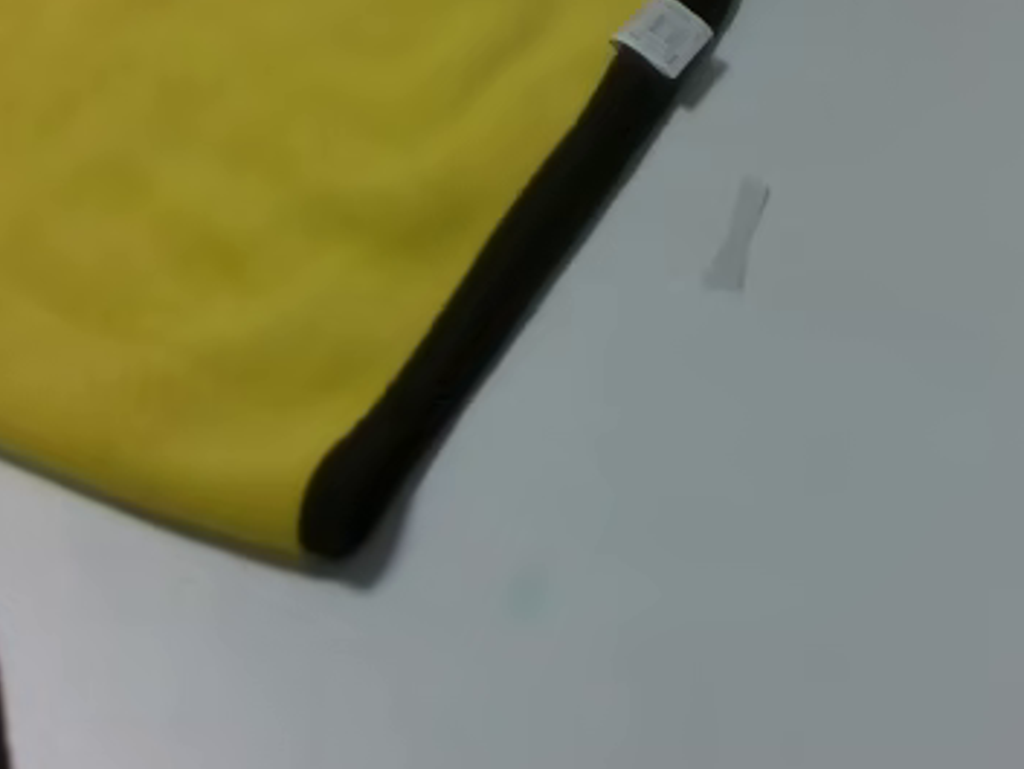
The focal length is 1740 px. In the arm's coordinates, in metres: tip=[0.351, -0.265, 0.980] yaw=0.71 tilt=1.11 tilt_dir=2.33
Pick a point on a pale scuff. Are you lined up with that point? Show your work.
Pale scuff: at (735, 230)
Where the gripper would land if it went straight down: below the picture
Offset right in the picture ≈ 0.006 m
Offset up in the picture ≈ 0.269 m
Picture right, in the arm's axes = (cos(yaw), sin(yaw)) = (cos(0.71), sin(0.71)) = (0.758, 0.652)
Picture up, in the arm's axes = (-sin(yaw), cos(yaw)) = (-0.652, 0.758)
Move = offset right × picture right + offset up × picture up = 0.006 × (0.758, 0.652) + 0.269 × (-0.652, 0.758) = (-0.171, 0.208) m
New position = tip + move = (0.351, -0.265) + (-0.171, 0.208) = (0.180, -0.057) m
Distance to move = √((-0.171)² + 0.208²) = 0.269 m
Lined up (within 0.02 m)? 0.269 ≥ 0.02, so no
